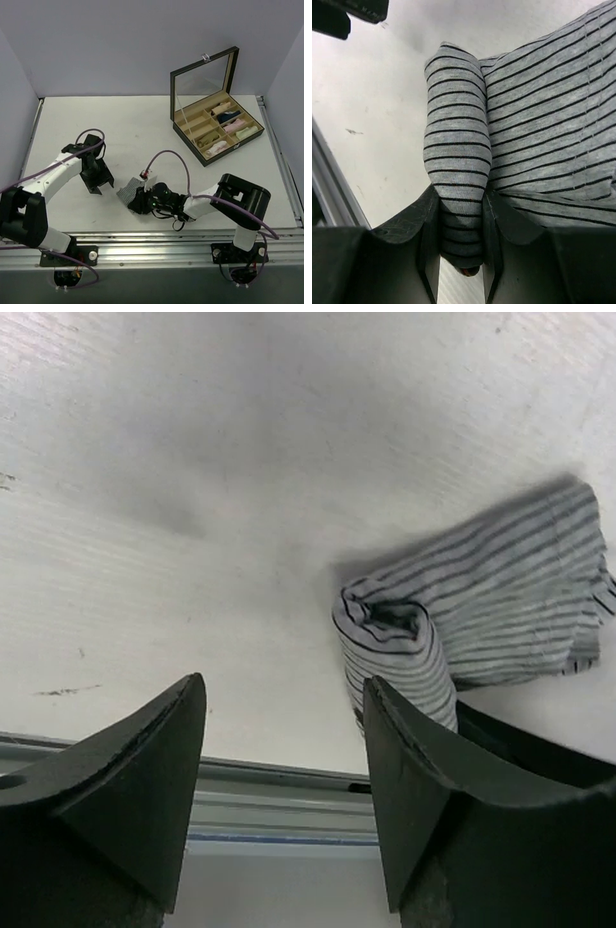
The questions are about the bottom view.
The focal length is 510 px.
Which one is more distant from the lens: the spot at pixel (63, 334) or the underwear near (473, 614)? the underwear near (473, 614)
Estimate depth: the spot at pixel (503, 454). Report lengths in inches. about 7.2 in
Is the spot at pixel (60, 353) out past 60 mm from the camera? yes
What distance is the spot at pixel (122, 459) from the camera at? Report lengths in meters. about 0.157 m
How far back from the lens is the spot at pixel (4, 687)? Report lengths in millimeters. about 217 mm
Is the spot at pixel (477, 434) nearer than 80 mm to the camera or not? no
